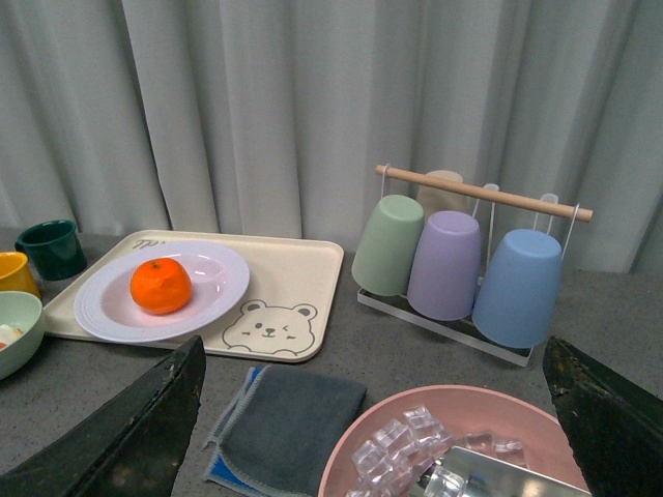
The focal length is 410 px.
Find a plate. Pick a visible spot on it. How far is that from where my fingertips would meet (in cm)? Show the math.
Where the fingertips would meet: at (364, 346), depth ≈ 10.0 cm
Plate: at (107, 311), depth ≈ 52.3 cm
Forward = object depth - fingertip depth = 52.3 - 10.0 = 42.3 cm
Right of the fingertips ≈ -29.4 cm
Down from the fingertips ≈ 5.1 cm
Straight-line distance = √(forward² + right² + down²) = √(42.3² + (-29.4)² + 5.1²) = 51.8 cm
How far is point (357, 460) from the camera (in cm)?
28.8
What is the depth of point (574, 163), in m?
0.590
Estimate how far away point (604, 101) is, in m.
0.581
